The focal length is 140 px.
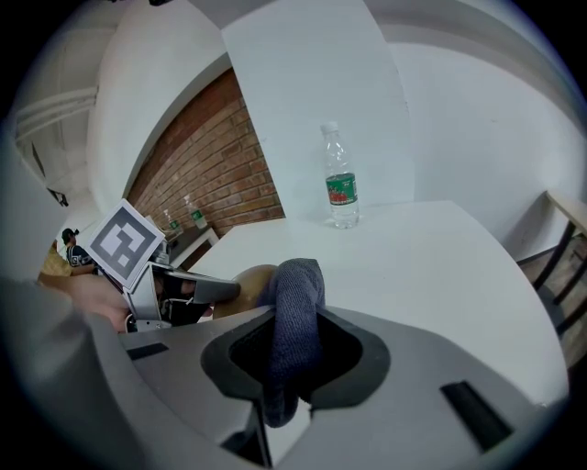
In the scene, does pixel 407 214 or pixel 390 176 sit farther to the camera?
pixel 390 176

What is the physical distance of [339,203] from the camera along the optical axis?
0.915 feet

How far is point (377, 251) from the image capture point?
0.736 feet

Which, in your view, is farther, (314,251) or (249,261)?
(249,261)

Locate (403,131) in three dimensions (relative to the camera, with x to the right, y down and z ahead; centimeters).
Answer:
(25.5, -25.3, 23.9)

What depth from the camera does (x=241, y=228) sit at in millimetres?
518

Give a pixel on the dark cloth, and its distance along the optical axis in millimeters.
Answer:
(296, 304), 89 millimeters

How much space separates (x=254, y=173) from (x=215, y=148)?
0.250 metres

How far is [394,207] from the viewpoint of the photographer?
12.66 inches

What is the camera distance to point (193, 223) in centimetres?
88.6

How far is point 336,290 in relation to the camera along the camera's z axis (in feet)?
0.625

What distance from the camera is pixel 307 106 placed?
0.883 ft

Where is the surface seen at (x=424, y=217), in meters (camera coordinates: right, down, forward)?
(0.290, -0.044, 0.252)

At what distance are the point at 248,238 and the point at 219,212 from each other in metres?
0.490

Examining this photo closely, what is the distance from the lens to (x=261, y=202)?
667 mm

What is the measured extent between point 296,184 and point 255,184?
1.019 feet

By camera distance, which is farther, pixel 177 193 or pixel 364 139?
pixel 177 193

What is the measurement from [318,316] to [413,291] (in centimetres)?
15.1
